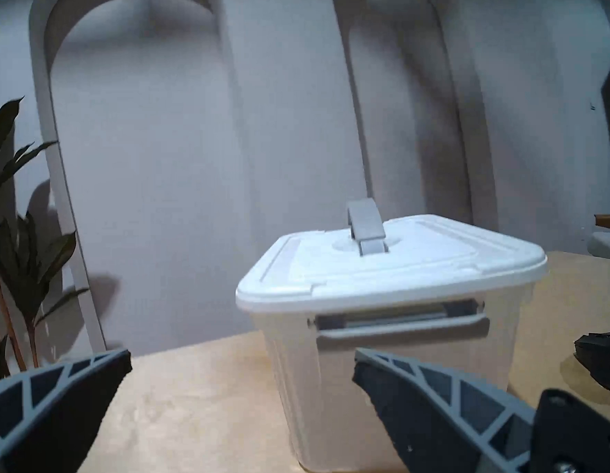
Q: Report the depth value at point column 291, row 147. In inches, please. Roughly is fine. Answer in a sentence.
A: Point column 291, row 147 sits about 58 inches away.
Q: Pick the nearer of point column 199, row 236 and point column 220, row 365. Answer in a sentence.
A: That would be point column 220, row 365.
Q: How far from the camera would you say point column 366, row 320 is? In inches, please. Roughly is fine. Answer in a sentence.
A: It's 9 inches away.
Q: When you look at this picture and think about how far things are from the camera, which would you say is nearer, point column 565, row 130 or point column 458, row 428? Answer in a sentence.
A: Pretty sure it's point column 458, row 428.
